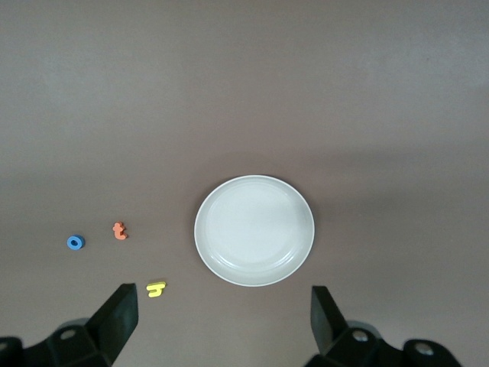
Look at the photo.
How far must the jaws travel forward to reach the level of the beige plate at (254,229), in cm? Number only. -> 33.8
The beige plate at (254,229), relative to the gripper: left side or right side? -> right
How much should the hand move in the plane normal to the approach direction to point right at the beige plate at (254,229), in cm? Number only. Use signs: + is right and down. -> [2.7, 5.7]
